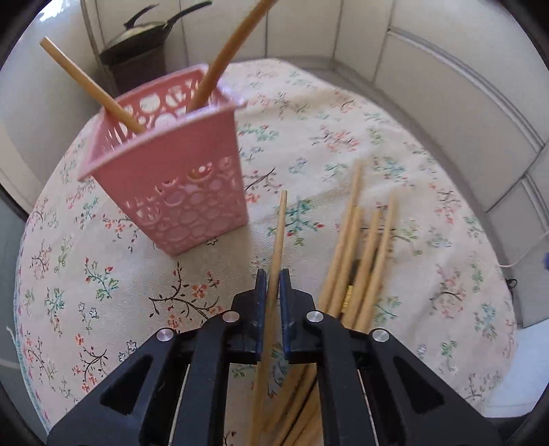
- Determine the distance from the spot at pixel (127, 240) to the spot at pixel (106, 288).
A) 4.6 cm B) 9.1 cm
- A) 4.6 cm
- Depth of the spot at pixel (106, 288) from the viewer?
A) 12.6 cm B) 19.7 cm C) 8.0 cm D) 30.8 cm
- A) 12.6 cm
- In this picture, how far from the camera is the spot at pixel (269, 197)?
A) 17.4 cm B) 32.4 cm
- A) 17.4 cm
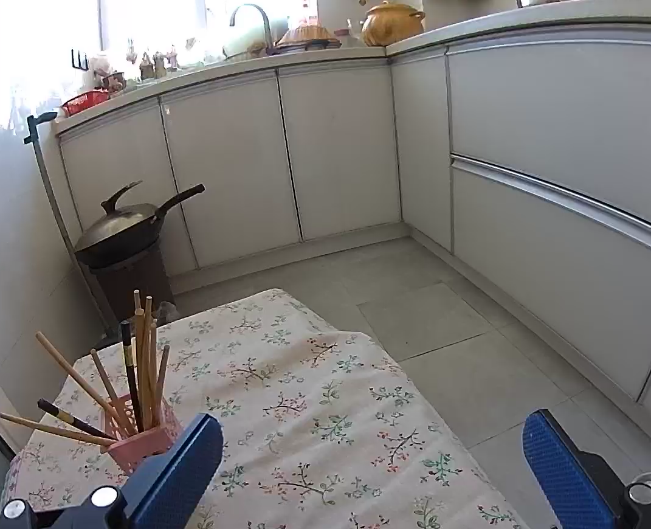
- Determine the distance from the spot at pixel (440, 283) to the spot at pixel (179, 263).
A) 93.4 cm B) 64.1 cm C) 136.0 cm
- A) 93.4 cm
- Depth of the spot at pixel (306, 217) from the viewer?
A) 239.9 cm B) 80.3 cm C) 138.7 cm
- C) 138.7 cm
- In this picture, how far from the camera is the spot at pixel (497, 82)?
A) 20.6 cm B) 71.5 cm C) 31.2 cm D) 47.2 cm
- B) 71.5 cm
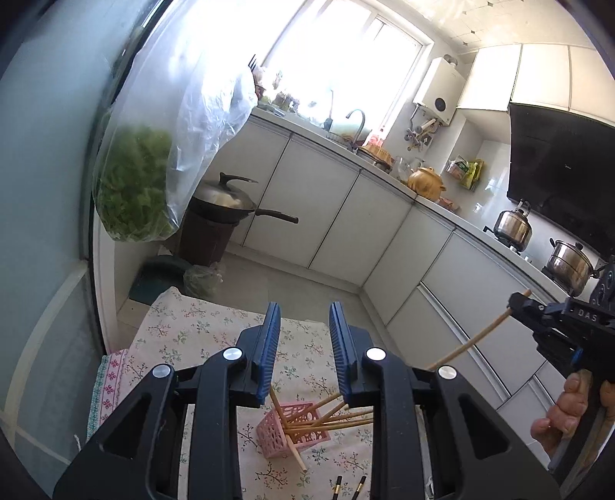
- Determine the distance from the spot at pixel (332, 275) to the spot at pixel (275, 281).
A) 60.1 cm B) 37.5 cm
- B) 37.5 cm
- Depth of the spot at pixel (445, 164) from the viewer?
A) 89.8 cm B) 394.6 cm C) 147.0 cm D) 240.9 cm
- C) 147.0 cm
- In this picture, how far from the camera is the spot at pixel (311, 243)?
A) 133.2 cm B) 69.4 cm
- A) 133.2 cm
